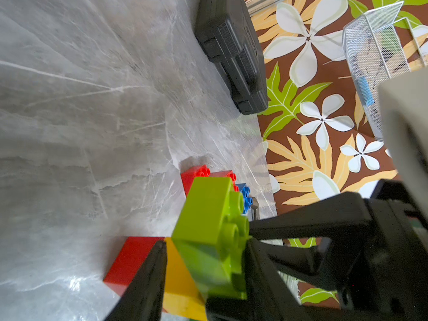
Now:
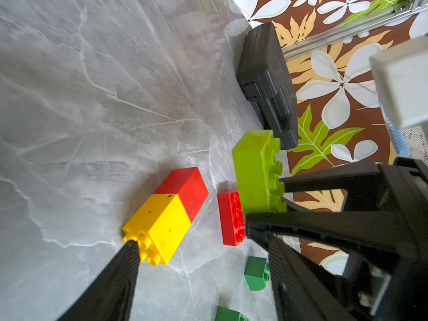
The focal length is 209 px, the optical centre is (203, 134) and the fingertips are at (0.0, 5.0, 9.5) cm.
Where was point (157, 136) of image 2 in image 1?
[80, 112]
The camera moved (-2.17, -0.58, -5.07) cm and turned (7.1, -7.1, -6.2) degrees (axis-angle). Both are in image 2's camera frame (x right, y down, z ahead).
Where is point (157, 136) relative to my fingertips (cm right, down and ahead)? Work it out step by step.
Same point in image 1: (80, 112)
Lens distortion: small
With the camera's turn undone = (80, 112) rotated by (-7.1, 7.1, 6.2) degrees = (115, 128)
Disparity in x = 115 − 157 = -42 px
Pixels from centre = 115 − 203 = -88 px
Depth = (focal length × move right − pixels from centre × move ahead) / disparity = (209 × (-2.17) − (-88) × (-5.07)) / (-42) = (-453.53 − 446.16) / (-42) = -899.69 / (-42) = 21.4 cm
Right of the camera = (x − centre x) × depth / focal length = (157 − 203) × 21.4 / 209 = -4.7 cm
Down from the camera = (y − centre y) × depth / focal length = (136 − 134) × 21.4 / 209 = 0.2 cm
Offset = (right, down, depth) − fingertips = (-4.7, 0.2, 21.4) − (0.0, 5.0, 9.5) = (-4.7, -4.8, 11.9) cm
If I closed now, would that point be between the fingertips? no
